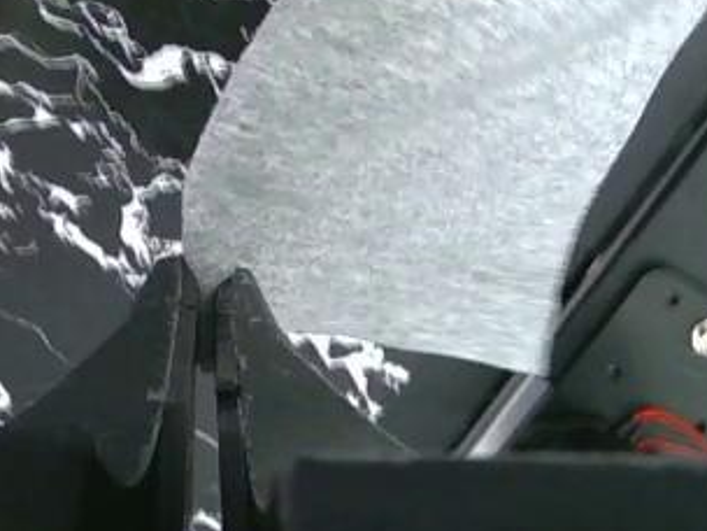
- the surface at (273, 341) z-depth: 10.6 centimetres.
- nearer to lens (the surface at (561, 345) / the surface at (140, 425)): The surface at (140, 425).
- range to the surface at (105, 310): 46.0 centimetres.
- the surface at (156, 255) depth (from camera): 44.7 centimetres.
- the surface at (666, 296) range from camera: 40.4 centimetres.
